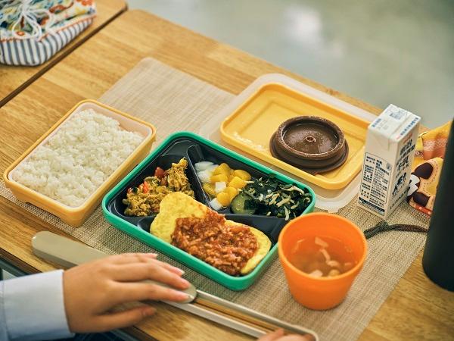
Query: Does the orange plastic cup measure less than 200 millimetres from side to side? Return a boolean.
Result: True
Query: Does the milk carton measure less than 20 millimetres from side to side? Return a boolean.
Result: False
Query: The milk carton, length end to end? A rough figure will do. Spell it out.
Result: One hundred thirteen millimetres
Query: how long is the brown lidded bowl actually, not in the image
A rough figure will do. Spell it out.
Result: Eighty-nine millimetres
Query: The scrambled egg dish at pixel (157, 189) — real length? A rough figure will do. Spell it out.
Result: Eighty-four millimetres
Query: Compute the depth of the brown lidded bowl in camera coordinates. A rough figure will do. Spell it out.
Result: One thousand one hundred thirteen millimetres
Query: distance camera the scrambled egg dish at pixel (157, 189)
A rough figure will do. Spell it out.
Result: One thousand sixty-three millimetres
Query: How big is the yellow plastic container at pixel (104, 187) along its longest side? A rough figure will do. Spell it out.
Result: One hundred sixty-three millimetres
